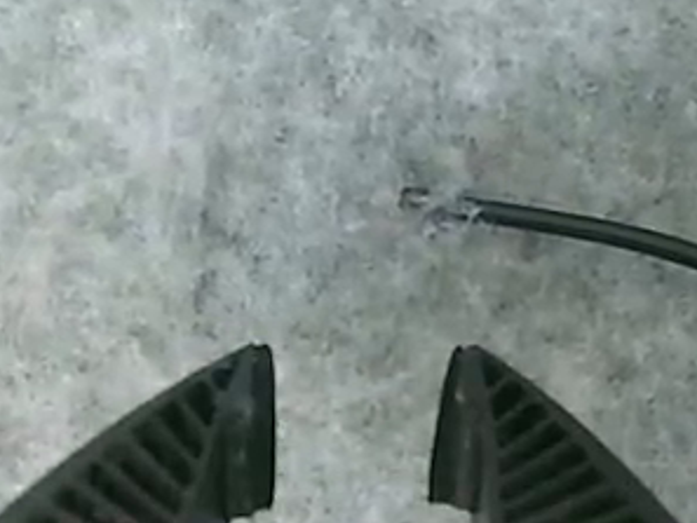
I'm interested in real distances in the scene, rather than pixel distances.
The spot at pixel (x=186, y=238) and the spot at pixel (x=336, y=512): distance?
About 2 inches.
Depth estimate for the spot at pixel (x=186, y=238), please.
Roughly 6 inches.
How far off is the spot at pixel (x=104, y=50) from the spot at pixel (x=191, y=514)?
Close to 3 inches.
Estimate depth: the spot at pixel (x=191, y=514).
Looks like 4 inches.
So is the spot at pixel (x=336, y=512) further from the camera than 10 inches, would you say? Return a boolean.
false
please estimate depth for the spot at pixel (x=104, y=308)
Roughly 6 inches from the viewpoint.
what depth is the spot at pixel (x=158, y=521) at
That's 4 inches.
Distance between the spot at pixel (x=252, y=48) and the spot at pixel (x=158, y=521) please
That's roughly 3 inches.
